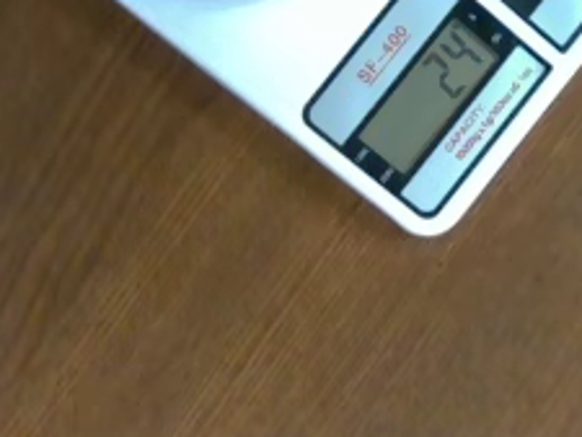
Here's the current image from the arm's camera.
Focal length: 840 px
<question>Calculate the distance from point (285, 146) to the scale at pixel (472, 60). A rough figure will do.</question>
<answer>7 centimetres</answer>
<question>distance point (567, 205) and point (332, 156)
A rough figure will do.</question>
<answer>9 centimetres</answer>
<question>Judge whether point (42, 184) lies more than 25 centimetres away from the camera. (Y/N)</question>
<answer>Y</answer>
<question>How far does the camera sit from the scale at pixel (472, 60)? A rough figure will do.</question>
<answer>28 centimetres</answer>
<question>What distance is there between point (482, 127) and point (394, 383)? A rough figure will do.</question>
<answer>9 centimetres</answer>
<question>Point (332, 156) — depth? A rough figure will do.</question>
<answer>28 centimetres</answer>
